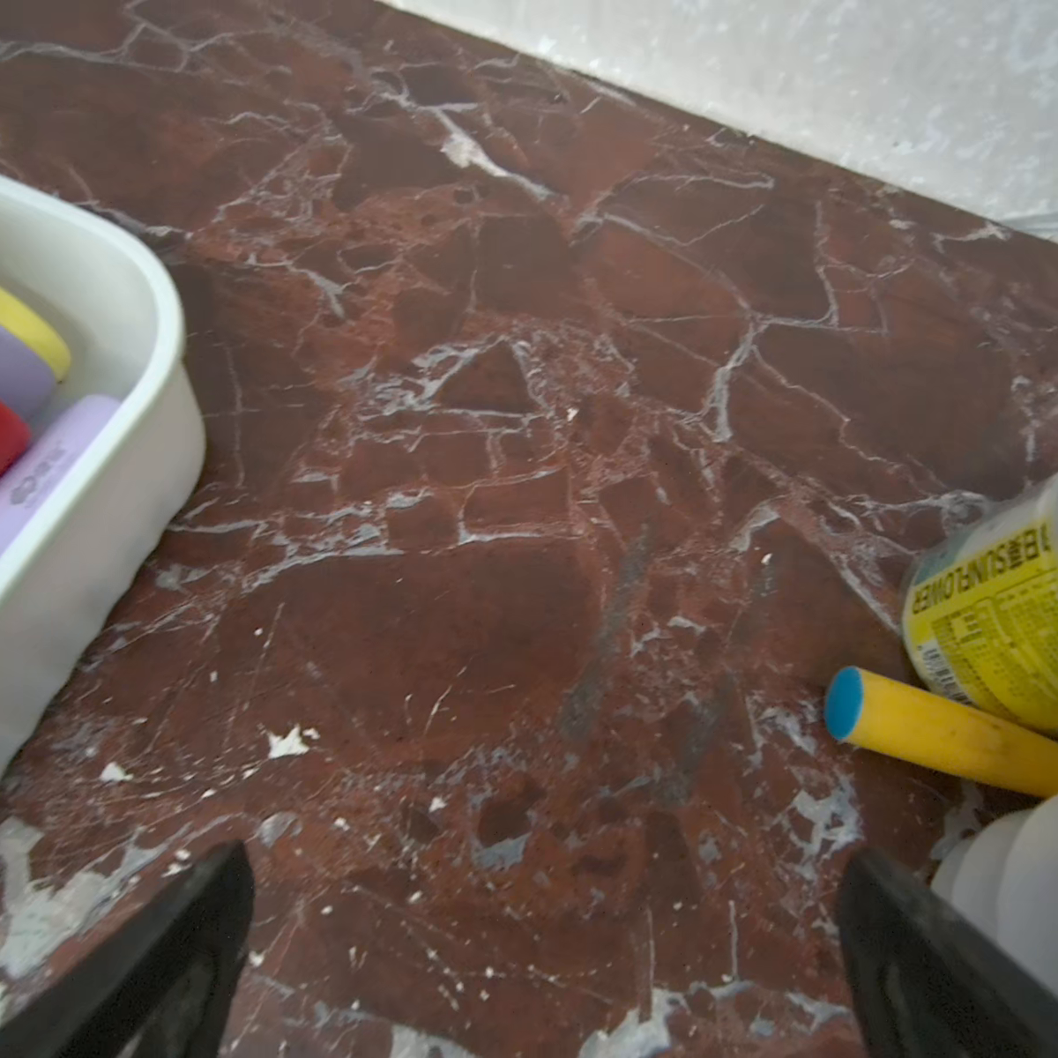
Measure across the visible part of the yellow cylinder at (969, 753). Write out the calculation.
Actual size: about 2.2 cm
Opposite edges: (962, 776), (984, 712)
Apparent size = sqrt((984 - 962)^2 + (776 - 712)^2) = 68 px
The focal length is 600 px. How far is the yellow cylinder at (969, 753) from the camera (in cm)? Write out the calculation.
Depth = focal length * actual size / apparent size = 600 * 2.2 / 68 = 19.4 cm
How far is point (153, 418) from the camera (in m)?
0.17
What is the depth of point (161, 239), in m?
0.27
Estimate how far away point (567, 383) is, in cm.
27.4
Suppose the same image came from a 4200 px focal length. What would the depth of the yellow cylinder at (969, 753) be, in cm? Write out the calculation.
Depth = focal length * actual size / apparent size = 4200 * 2.2 / 68 = 135.9 cm
